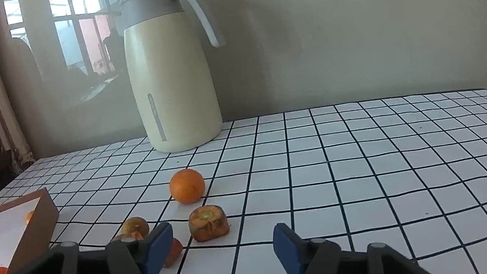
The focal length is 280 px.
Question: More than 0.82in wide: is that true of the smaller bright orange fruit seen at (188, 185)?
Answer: yes

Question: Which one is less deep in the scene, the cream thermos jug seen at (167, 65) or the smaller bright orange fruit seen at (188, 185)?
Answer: Going with the smaller bright orange fruit.

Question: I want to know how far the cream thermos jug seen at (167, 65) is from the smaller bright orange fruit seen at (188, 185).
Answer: The distance is about 196mm.

